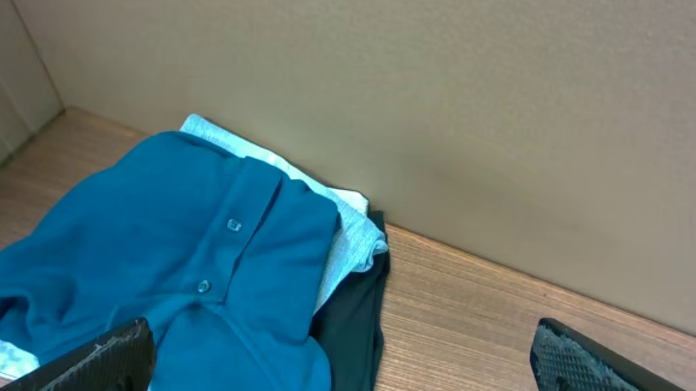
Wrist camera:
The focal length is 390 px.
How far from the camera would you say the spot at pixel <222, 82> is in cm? 35.6 cm
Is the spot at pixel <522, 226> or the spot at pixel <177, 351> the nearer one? the spot at pixel <177, 351>
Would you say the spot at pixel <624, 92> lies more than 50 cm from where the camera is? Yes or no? no
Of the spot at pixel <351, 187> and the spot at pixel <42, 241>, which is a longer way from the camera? the spot at pixel <351, 187>
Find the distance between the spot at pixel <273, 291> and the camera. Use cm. 32.2 cm
